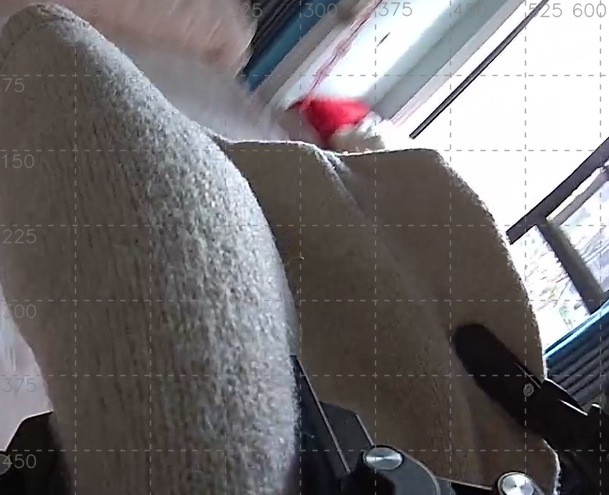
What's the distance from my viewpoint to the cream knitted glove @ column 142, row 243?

The range from the camera to the cream knitted glove @ column 142, row 243 is 0.082 m.

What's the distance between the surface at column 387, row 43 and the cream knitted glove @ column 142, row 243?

From the surface at column 387, row 43 to the cream knitted glove @ column 142, row 243 it is 2.399 m.

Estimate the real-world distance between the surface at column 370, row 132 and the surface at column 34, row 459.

The distance from the surface at column 370, row 132 to the surface at column 34, row 459 is 2.085 m.

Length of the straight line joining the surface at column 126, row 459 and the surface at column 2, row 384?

The 3D distance between the surface at column 126, row 459 and the surface at column 2, row 384 comes to 0.358 m.

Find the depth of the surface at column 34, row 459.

The estimated depth of the surface at column 34, row 459 from the camera is 0.071 m.

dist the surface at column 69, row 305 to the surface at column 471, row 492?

The straight-line distance between the surface at column 69, row 305 and the surface at column 471, row 492 is 0.087 m.

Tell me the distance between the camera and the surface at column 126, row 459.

From the lens, the surface at column 126, row 459 is about 0.070 m away.

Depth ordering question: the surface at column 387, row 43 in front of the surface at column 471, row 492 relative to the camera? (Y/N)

N.

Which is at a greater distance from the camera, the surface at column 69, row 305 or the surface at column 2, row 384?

As for the surface at column 69, row 305 and the surface at column 2, row 384, the farther away is the surface at column 2, row 384.

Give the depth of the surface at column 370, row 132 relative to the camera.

The z-distance from the camera to the surface at column 370, row 132 is 2.053 m.

